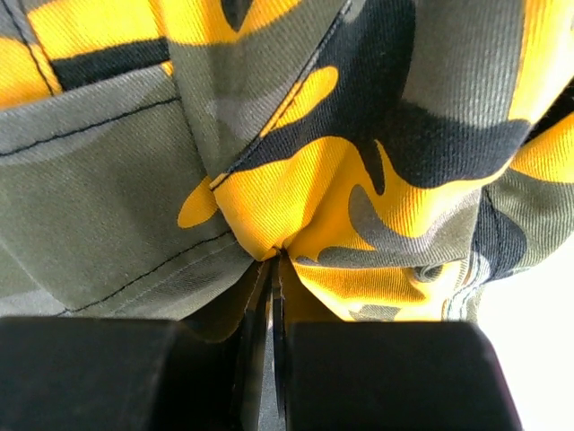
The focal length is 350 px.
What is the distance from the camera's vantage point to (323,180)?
10.3 centimetres

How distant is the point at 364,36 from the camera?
79 mm

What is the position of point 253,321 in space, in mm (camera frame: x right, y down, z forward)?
(-7, 22, 76)

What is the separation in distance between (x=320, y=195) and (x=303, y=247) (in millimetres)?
20

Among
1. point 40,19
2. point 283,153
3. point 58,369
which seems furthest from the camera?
point 283,153

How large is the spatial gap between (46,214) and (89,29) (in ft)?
0.15

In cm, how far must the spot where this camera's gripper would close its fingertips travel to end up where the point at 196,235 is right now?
4.6

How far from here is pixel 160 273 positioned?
113mm

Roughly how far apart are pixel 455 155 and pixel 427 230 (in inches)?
0.97

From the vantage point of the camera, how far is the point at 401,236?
9.7 cm

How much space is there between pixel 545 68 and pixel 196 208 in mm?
91

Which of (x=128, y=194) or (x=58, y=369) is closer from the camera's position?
(x=58, y=369)

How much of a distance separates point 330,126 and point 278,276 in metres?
0.05

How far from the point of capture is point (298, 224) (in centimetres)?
11.2

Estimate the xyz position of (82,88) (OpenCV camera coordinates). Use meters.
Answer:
(-0.045, -0.029, 0.076)

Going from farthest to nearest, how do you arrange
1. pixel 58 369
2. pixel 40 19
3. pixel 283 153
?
pixel 283 153, pixel 40 19, pixel 58 369

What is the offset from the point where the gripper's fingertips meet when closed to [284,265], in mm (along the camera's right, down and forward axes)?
(5, -1, -26)

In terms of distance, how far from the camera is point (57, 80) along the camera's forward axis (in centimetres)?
7.5

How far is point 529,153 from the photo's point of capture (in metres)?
0.10

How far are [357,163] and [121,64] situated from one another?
6.2 centimetres

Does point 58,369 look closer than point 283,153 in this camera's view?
Yes

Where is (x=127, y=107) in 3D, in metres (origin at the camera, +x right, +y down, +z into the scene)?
(-0.037, -0.027, 0.082)

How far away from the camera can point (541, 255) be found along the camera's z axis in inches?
4.50

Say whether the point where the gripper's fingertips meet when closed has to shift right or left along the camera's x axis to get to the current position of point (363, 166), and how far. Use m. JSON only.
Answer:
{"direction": "right", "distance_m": 0.027}

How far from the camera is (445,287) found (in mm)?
124

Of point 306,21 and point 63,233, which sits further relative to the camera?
point 63,233
